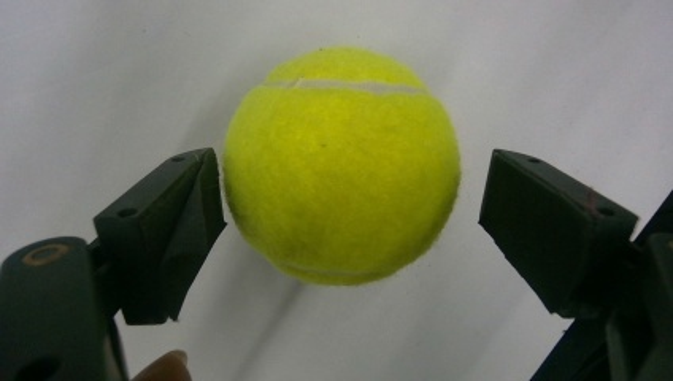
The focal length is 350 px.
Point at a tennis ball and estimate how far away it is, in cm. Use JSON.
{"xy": [342, 162], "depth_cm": 7.2}
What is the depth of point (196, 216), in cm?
8.2
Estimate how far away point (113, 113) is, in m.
0.12
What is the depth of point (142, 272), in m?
0.07
